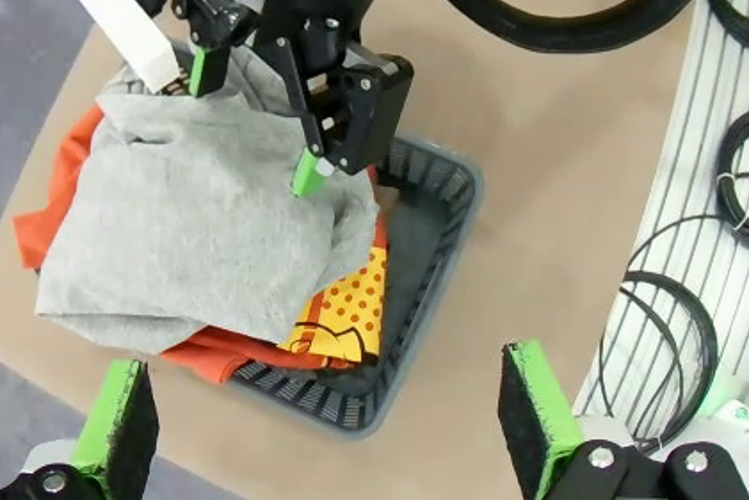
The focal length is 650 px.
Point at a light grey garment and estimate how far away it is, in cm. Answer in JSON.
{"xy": [184, 237], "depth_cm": 38.2}
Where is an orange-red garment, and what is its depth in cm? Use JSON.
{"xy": [216, 353], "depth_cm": 43.7}
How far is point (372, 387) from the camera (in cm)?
54.7
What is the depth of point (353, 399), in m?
0.53
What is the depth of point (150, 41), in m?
0.23
